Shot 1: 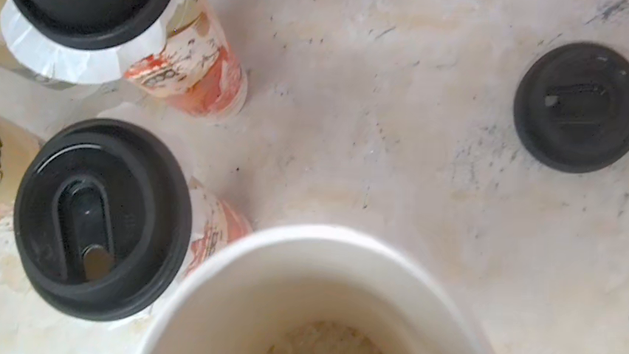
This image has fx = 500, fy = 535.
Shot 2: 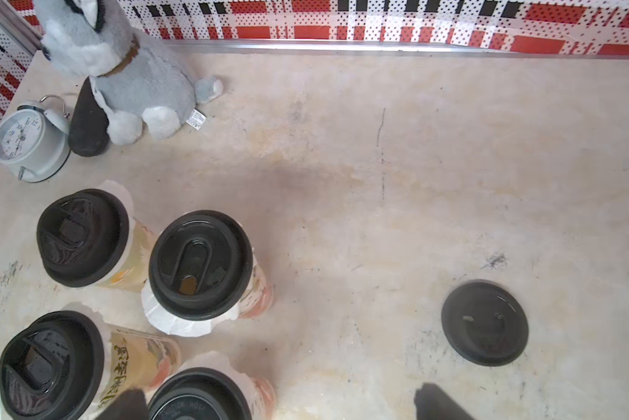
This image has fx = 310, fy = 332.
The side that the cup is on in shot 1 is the left.
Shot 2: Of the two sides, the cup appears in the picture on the left.
